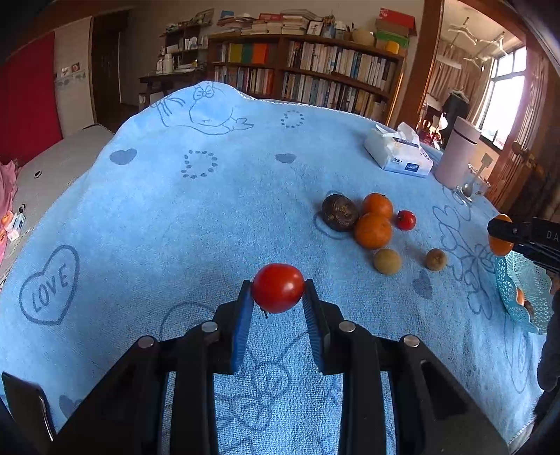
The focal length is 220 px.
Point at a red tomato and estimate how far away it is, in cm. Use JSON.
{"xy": [278, 287], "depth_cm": 10.6}
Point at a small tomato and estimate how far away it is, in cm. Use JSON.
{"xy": [405, 219], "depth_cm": 23.3}
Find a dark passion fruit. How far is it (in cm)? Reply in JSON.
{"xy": [339, 211], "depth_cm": 21.6}
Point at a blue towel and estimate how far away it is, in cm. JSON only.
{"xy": [175, 210], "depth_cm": 20.4}
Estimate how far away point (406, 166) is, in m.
0.333
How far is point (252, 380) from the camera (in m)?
0.118
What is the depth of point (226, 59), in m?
1.438
